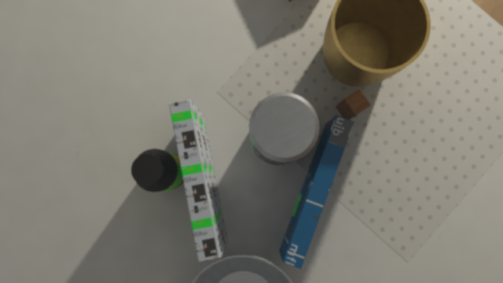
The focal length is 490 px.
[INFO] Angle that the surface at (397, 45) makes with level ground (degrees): 83
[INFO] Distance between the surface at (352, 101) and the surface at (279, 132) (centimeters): 11.0
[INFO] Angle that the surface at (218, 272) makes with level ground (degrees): 54
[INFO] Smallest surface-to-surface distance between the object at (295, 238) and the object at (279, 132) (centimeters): 1.3
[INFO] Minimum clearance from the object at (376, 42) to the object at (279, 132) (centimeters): 5.6
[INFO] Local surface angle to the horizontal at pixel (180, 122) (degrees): 0
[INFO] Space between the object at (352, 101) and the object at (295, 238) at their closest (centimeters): 1.1
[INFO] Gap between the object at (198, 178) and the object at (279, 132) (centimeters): 4.9
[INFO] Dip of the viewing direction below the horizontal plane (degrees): 86
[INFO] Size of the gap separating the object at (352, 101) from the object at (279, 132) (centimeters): 4.3
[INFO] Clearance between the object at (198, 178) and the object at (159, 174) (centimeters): 1.0
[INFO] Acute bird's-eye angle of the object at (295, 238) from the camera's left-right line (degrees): 69
